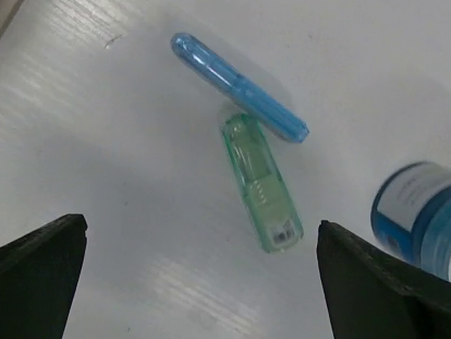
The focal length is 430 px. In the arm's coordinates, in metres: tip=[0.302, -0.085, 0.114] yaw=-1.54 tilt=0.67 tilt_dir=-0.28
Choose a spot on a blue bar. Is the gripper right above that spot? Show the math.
Blue bar: at (238, 87)
Going straight down, the gripper lands at: (165, 169)
Error right in the picture ≈ 0.035 m
Error up in the picture ≈ 0.045 m
Picture right, in the arm's axes = (cos(yaw), sin(yaw)) = (cos(-1.54), sin(-1.54)) = (0.031, -1.000)
Picture up, in the arm's axes = (-sin(yaw), cos(yaw)) = (1.000, 0.031)
Move = error right * picture right + error up * picture up = 0.035 * (0.031, -1.000) + 0.045 * (1.000, 0.031) = (0.046, -0.034) m
Target = tip + move = (0.302, -0.085) + (0.046, -0.034) = (0.348, -0.119) m
Length of the move = sqrt(0.046^2 + (-0.034)^2) = 0.057 m
Lined up (within 0.02 m)? 0.057 >= 0.02, so no
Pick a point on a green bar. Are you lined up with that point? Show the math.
Green bar: at (261, 182)
Going straight down, the gripper lands at: (165, 169)
Error right in the picture ≈ 0.053 m
Error up in the picture ≈ -0.008 m
Picture right, in the arm's axes = (cos(yaw), sin(yaw)) = (cos(-1.54), sin(-1.54)) = (0.031, -1.000)
Picture up, in the arm's axes = (-sin(yaw), cos(yaw)) = (1.000, 0.031)
Move = error right * picture right + error up * picture up = 0.053 * (0.031, -1.000) + (-0.008) * (1.000, 0.031) = (-0.006, -0.053) m
Target = tip + move = (0.302, -0.085) + (-0.006, -0.053) = (0.296, -0.138) m
Length of the move = sqrt((-0.006)^2 + (-0.053)^2) = 0.053 m
Lined up (within 0.02 m)? 0.053 >= 0.02, so no
